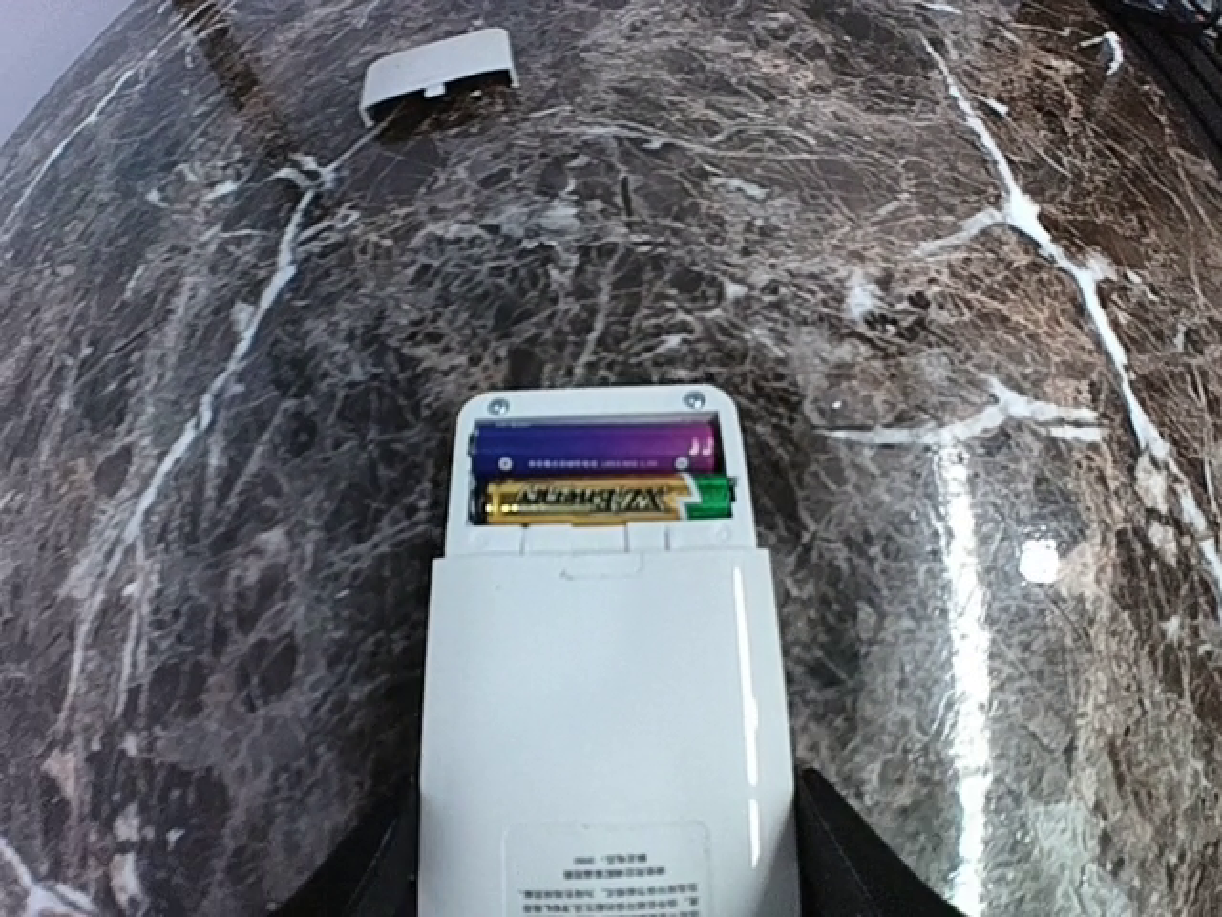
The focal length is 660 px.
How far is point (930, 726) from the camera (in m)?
0.103
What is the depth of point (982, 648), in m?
0.108
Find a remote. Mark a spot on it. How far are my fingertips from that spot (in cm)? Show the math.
Where the fingertips would meet: pixel (611, 808), depth ≈ 9.2 cm
Remote: pixel (600, 726), depth ≈ 8.8 cm
Ahead = object depth − fingertip depth = 8.8 − 9.2 = -0.4 cm
Right of the fingertips ≈ -0.2 cm
Down from the fingertips ≈ -1.6 cm
Total distance = √(ahead² + right² + down²) = √((-0.4)² + (-0.2)² + (-1.6)²) = 1.7 cm
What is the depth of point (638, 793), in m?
0.083
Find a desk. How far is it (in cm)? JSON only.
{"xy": [955, 287], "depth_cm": 14.3}
